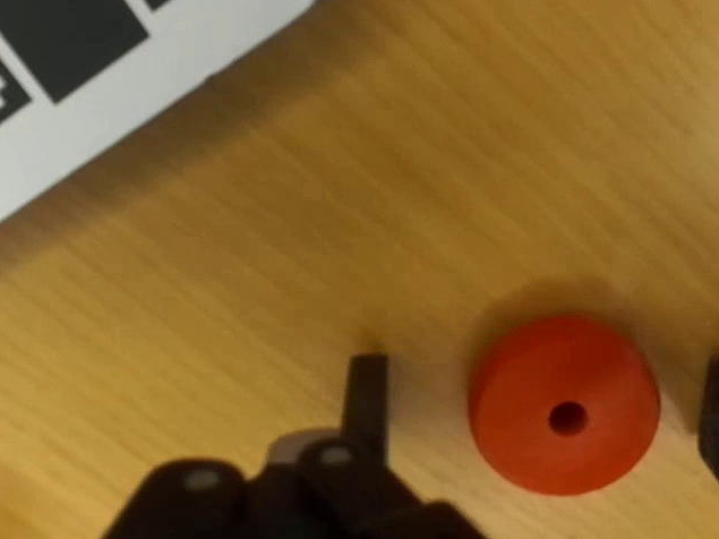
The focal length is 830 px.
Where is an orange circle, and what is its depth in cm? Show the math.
Position in the image: (562, 387)
Opposite edges: (478, 445), (647, 366)
Size in the image = √((647 − 478)² + (445 − 366)²) = 187 px
Actual size ≈ 3.6 cm
Depth = focal length × actual size / size in the image = 830 × 3.6 / 187 = 16.0 cm
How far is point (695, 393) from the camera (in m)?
0.168
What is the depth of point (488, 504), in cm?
17.9
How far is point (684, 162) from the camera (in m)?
0.151
